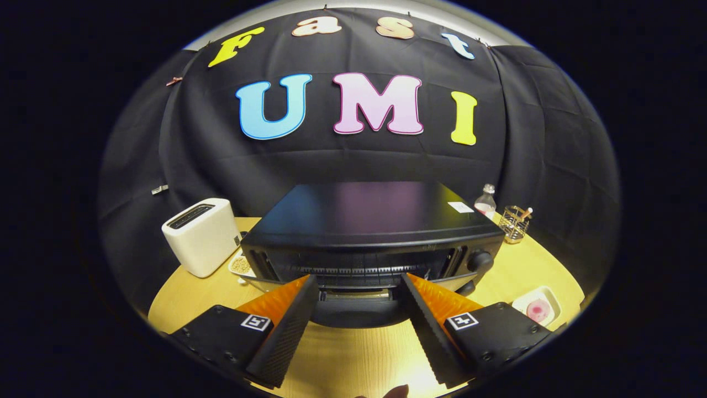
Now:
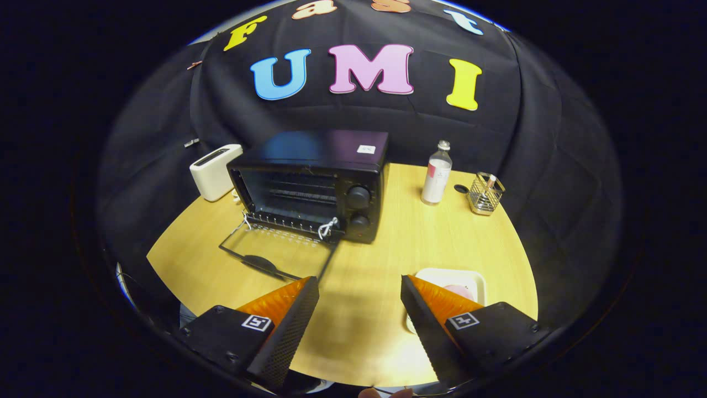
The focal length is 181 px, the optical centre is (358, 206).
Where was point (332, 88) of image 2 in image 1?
[337, 127]
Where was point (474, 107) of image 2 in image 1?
[473, 141]
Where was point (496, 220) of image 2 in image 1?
[527, 245]
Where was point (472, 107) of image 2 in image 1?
[472, 142]
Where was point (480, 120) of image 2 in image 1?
[478, 154]
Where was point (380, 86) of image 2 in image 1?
[390, 125]
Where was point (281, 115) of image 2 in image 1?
[272, 162]
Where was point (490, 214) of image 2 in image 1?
[520, 241]
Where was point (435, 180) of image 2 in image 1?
hidden
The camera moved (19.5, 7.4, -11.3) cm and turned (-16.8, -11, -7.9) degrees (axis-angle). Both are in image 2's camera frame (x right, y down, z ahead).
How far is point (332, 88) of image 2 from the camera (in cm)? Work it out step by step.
Same point in image 1: (337, 127)
Lens distortion: too large to triangulate
Estimated depth ≈ 60.3 cm
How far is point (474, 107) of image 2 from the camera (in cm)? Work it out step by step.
Same point in image 1: (473, 141)
Lens distortion: too large to triangulate
Estimated depth ≈ 55.9 cm
